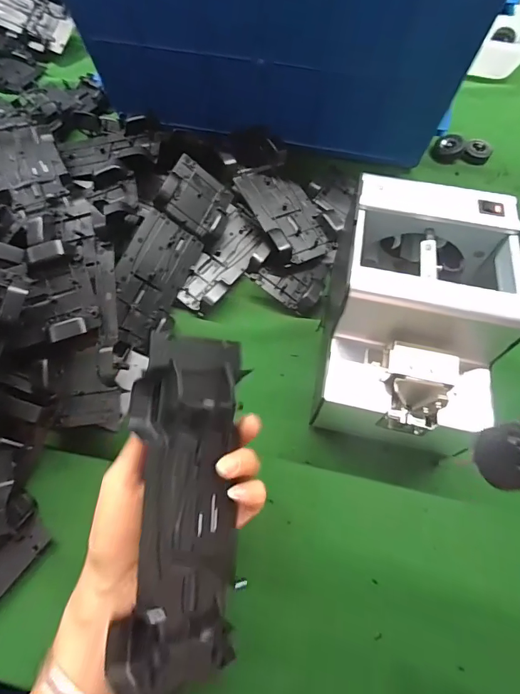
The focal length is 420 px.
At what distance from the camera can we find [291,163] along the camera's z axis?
47.7cm

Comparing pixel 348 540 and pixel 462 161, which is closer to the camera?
pixel 348 540

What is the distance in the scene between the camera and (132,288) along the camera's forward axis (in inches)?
15.60

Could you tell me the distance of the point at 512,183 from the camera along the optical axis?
527 mm

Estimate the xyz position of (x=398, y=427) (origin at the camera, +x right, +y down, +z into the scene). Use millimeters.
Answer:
(104, 57, 328)

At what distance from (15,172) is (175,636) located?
0.425m

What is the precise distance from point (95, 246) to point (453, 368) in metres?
0.307

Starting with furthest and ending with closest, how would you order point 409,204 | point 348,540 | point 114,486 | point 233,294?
point 233,294 > point 348,540 > point 409,204 > point 114,486

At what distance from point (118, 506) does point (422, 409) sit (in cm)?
21.8

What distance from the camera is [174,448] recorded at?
260 mm

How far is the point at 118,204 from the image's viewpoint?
37.9cm

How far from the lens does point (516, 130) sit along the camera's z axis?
1.830ft

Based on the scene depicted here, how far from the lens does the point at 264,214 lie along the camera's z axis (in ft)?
1.440

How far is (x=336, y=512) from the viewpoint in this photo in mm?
373

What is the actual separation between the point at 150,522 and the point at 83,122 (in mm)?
472

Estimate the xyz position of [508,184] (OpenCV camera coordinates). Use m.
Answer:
(0.327, -0.218, 0.528)

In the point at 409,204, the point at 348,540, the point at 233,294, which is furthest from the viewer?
the point at 233,294

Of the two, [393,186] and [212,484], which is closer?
[212,484]

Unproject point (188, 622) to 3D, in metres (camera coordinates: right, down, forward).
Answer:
(-0.042, 0.154, 0.263)

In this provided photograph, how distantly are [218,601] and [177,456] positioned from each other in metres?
0.093

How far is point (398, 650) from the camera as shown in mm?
339

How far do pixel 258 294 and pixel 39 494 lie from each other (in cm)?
26.6
